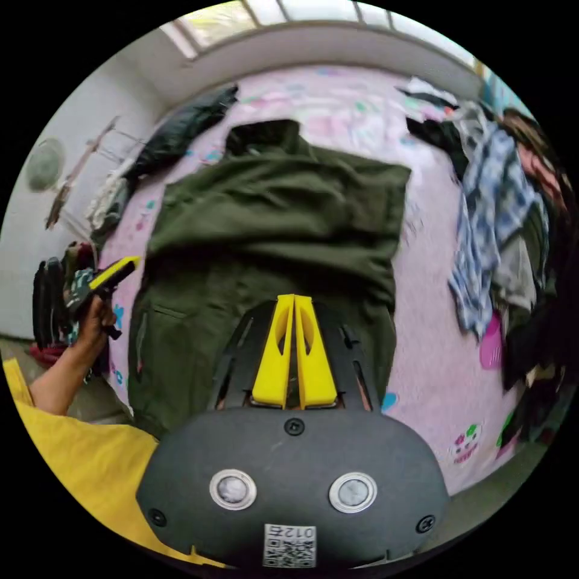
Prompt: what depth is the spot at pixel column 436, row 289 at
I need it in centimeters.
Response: About 19.7 cm.

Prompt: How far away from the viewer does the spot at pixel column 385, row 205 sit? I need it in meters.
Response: The depth is 0.189 m.

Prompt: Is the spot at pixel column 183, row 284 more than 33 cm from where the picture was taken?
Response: No

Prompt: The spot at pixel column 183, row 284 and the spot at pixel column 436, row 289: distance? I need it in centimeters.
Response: Straight line: 41.2 cm.

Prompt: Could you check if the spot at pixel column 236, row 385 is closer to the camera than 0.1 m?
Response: Yes

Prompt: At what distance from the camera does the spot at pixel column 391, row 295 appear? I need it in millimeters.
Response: The depth is 184 mm.

